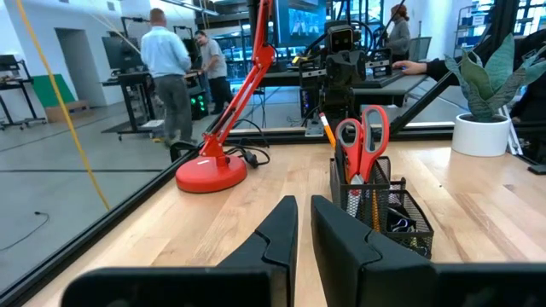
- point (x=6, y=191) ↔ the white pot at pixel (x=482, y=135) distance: 3716 mm
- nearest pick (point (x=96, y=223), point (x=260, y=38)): point (x=96, y=223)
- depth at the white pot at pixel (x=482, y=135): 562 mm
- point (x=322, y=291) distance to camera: 291 mm
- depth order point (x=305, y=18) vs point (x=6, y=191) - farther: point (x=6, y=191)
